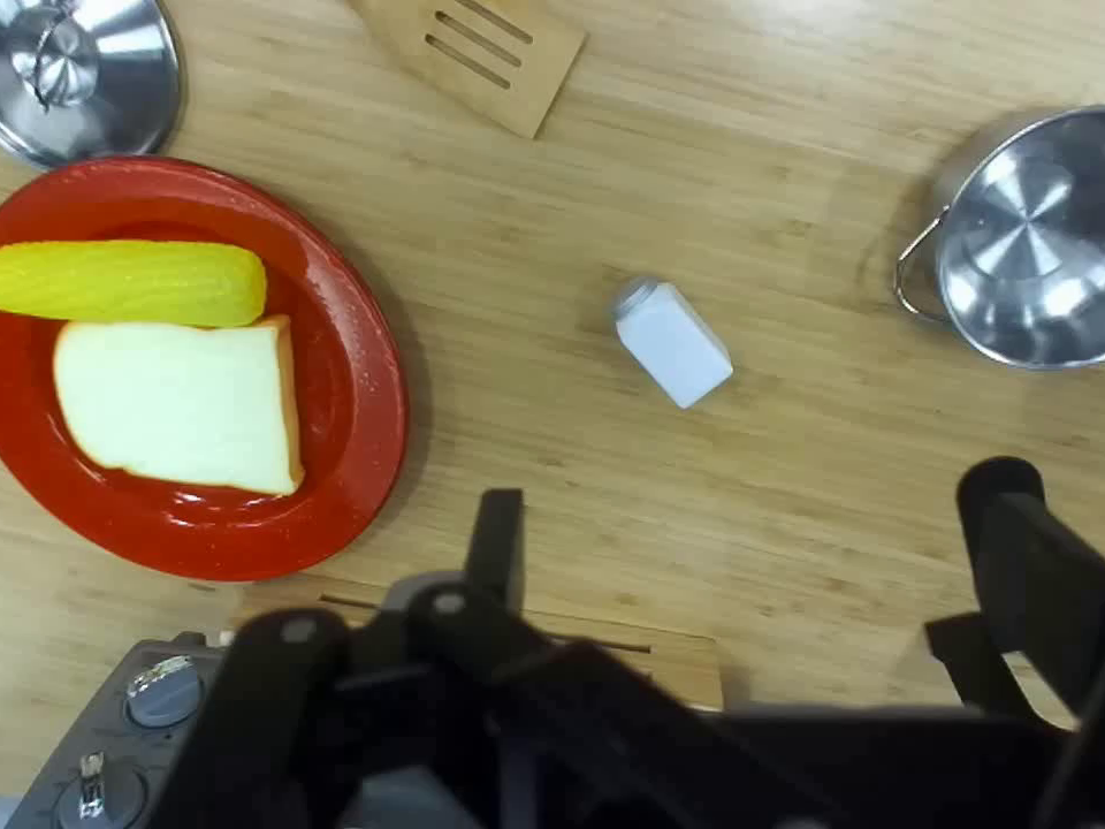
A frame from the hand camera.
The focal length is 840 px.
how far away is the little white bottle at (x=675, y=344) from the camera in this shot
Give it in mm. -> 447 mm.
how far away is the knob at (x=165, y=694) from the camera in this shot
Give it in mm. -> 468 mm.
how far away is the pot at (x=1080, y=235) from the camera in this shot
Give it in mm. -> 434 mm.
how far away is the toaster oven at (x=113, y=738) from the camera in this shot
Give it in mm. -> 448 mm.
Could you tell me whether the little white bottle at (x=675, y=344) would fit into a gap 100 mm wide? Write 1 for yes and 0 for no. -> 1
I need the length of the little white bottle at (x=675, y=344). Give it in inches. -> 2.8 in.
